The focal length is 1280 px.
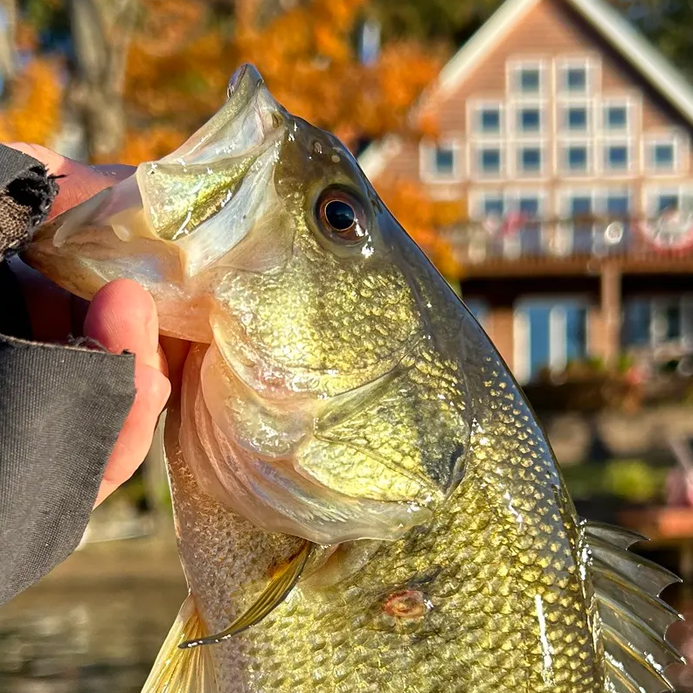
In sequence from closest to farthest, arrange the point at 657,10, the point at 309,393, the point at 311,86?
the point at 309,393
the point at 311,86
the point at 657,10

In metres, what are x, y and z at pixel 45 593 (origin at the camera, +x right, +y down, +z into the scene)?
(-3.08, 2.52, 13.09)

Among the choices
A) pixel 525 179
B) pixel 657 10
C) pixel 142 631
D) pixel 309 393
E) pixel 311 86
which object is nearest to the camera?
pixel 309 393

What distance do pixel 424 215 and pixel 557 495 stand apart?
15852 mm

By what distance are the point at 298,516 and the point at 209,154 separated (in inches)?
18.2

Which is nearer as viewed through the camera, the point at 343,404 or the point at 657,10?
the point at 343,404

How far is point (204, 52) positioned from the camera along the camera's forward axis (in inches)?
629

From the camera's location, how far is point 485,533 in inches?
66.3

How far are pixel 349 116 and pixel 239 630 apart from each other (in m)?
15.5

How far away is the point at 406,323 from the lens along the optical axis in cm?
167

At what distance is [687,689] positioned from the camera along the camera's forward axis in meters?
9.24

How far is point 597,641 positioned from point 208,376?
26.3 inches

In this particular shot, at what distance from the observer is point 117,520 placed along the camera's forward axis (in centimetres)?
1478

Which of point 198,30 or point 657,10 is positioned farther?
point 657,10

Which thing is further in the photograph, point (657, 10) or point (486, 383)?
point (657, 10)

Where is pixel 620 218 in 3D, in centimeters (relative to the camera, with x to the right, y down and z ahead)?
(615, -286, 2866)

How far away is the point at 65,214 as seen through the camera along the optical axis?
5.16 ft

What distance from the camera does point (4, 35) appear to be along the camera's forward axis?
17677 millimetres

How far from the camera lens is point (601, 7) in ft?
100

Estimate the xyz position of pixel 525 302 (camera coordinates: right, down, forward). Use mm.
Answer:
(4332, -1058, 30927)

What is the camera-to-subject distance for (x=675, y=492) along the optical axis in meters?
16.1

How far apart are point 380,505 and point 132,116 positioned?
16.4 metres

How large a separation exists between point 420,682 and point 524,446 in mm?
343
